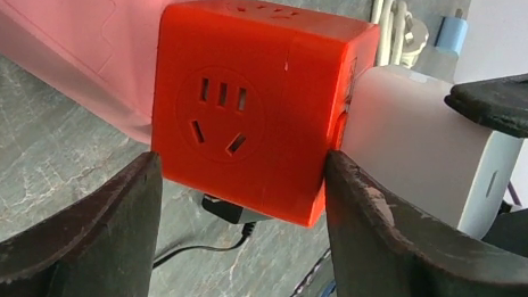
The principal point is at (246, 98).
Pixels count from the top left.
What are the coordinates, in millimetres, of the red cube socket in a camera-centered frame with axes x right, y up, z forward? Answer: [5, 10, 141]
